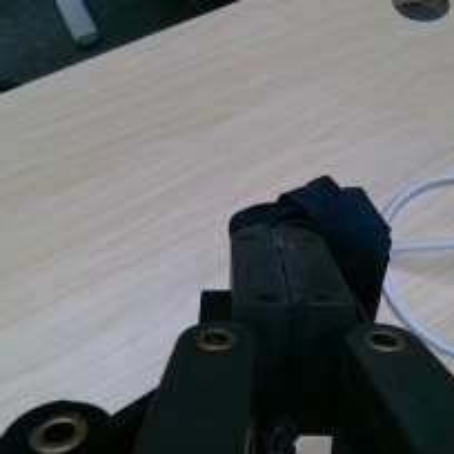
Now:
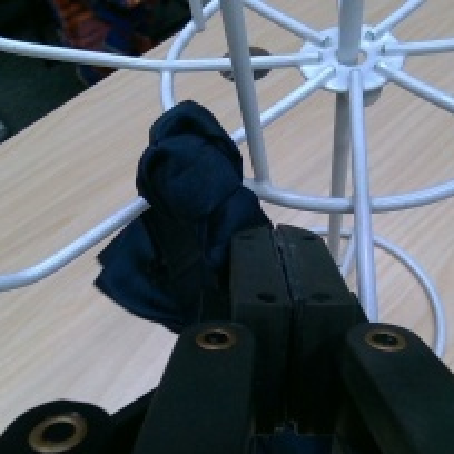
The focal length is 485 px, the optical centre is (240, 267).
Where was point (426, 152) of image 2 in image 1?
out of view
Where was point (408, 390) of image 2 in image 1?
on the gripper
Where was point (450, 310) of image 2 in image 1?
out of view
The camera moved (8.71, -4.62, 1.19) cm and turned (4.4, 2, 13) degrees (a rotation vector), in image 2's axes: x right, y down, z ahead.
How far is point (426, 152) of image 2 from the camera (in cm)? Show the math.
Same point in image 1: out of view, so can't triangulate
Depth ≈ 36.5 cm
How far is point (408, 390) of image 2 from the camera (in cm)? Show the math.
Same point in image 1: it moves with the camera, so can't triangulate
Depth ≈ 6.5 cm
